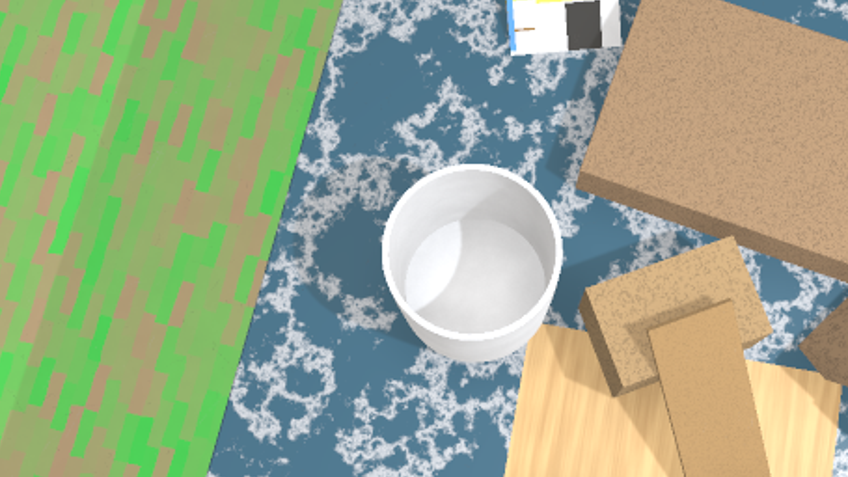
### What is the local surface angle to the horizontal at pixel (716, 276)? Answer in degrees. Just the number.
0

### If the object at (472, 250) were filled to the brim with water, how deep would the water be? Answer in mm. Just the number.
152

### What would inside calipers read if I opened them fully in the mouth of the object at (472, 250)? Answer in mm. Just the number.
129

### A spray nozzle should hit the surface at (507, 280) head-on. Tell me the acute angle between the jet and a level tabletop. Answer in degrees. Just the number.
90

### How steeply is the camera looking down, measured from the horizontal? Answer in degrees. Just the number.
77

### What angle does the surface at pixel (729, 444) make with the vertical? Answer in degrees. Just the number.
51

